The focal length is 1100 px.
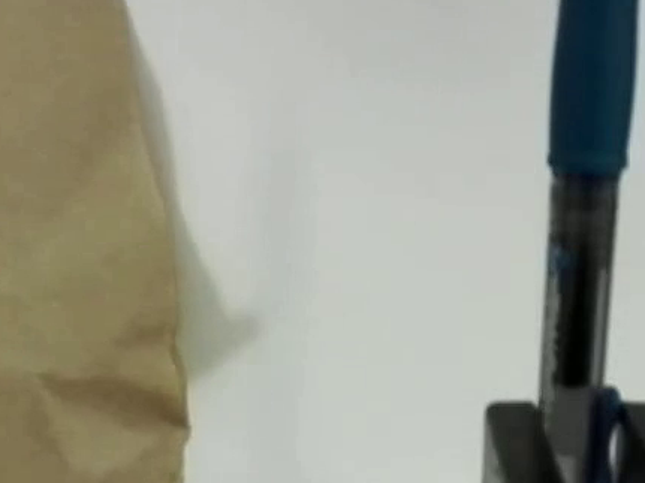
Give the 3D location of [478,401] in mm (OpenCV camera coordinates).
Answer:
(38, 39, 262)

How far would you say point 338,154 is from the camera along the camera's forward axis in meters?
0.254

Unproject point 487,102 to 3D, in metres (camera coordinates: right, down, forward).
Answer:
(0.037, -0.031, 0.250)

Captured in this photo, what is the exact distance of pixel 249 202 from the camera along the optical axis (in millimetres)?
257

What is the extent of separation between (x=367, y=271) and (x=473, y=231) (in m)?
0.026

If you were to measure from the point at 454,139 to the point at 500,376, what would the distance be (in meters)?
0.057

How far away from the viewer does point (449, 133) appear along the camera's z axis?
0.251 meters

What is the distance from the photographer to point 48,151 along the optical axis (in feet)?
0.834

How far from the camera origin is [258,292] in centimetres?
26.0

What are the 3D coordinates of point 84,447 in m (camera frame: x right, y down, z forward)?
(-0.055, 0.048, 0.253)

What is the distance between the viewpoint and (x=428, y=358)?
261mm

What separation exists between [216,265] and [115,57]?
0.051 m

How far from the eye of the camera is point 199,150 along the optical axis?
0.255 metres

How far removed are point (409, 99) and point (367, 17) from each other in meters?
0.020

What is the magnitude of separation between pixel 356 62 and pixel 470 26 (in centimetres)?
2.6

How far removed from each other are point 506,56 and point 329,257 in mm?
61

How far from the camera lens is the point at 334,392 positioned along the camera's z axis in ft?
0.865

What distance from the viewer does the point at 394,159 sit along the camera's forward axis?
0.253 m
